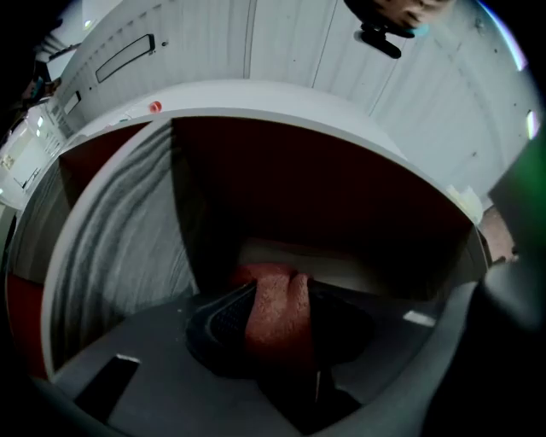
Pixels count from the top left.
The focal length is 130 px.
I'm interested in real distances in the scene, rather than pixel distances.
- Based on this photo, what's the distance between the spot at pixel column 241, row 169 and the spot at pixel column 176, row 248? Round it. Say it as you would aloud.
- six centimetres
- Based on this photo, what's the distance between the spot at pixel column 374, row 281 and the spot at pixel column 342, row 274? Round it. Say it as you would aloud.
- six centimetres
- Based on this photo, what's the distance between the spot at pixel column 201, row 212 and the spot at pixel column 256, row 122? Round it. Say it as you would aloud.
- eight centimetres
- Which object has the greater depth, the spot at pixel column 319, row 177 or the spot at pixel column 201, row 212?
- the spot at pixel column 201, row 212
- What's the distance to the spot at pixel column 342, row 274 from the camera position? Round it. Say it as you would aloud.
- fifteen centimetres
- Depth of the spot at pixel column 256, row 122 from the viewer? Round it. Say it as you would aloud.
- four centimetres
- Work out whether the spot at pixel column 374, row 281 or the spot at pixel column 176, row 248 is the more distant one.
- the spot at pixel column 374, row 281
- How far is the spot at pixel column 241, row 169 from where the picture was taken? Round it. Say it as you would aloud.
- seven centimetres
